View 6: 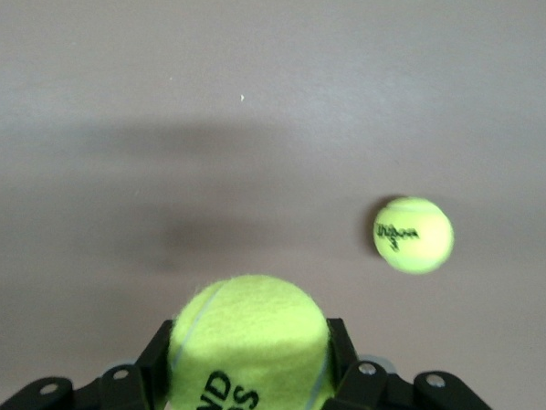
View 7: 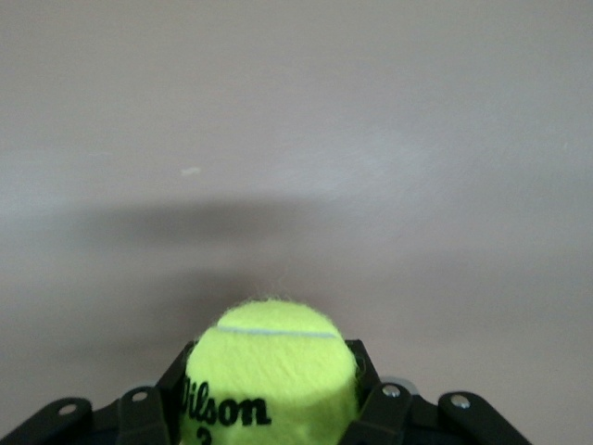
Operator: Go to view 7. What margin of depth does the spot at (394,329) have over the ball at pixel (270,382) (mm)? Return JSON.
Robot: {"estimate_mm": 162}
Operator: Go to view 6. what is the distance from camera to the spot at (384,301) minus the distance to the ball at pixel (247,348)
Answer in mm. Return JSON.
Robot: {"estimate_mm": 256}
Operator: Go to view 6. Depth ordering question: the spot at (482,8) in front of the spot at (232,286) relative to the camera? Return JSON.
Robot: {"estimate": false}
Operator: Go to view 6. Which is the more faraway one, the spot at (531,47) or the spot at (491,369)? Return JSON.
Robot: {"estimate": "spot at (491,369)"}
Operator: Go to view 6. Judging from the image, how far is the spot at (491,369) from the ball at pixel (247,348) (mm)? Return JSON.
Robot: {"estimate_mm": 396}
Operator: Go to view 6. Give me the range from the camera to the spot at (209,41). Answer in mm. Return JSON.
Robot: {"estimate_mm": 309}
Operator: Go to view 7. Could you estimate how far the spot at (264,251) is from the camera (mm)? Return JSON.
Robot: {"estimate_mm": 262}
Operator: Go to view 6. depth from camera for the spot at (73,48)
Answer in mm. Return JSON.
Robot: {"estimate_mm": 310}
